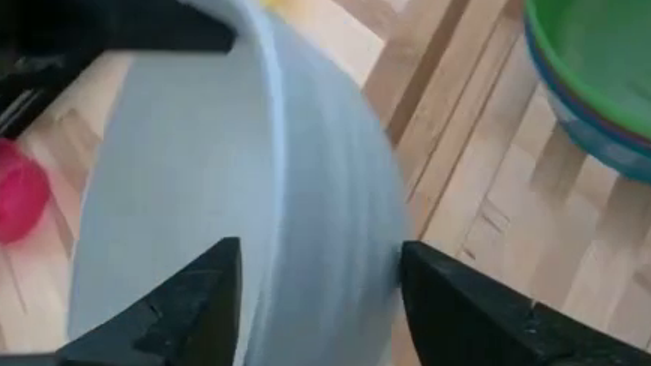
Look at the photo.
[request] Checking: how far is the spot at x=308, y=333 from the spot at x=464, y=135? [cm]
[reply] 15.0 cm
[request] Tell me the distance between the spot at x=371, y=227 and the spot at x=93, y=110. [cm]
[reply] 52.7 cm
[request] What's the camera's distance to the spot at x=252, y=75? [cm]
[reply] 15.0 cm
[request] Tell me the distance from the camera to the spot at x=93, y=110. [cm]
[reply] 54.2 cm
